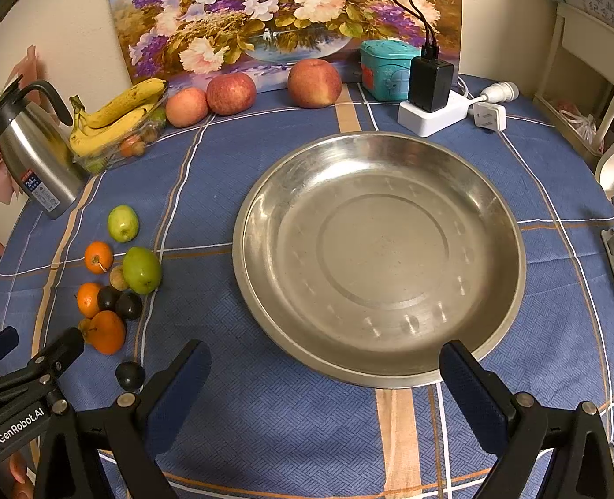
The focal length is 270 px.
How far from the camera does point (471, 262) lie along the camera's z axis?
197 mm

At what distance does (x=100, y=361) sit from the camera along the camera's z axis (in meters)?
0.19

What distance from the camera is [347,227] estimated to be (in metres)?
0.23

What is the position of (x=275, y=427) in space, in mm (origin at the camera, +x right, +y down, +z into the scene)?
(-23, 120, 154)

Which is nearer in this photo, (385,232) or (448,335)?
(448,335)

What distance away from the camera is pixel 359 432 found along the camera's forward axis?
14.5 centimetres

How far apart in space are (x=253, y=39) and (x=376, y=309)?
42.8 cm

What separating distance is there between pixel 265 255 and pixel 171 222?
12.9cm

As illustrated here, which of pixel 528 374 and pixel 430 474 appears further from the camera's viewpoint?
pixel 528 374

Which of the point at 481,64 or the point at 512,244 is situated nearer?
the point at 512,244

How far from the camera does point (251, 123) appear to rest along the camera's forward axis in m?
0.34

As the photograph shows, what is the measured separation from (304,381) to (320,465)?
0.06 meters

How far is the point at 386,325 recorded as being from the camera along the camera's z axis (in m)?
0.18

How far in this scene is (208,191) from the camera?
0.921 feet

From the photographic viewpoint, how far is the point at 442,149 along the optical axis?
0.23 meters

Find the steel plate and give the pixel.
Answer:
[492,209]

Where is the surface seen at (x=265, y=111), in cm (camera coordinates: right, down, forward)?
(-6.3, -20.2, 35.7)

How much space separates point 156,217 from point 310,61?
0.28 meters
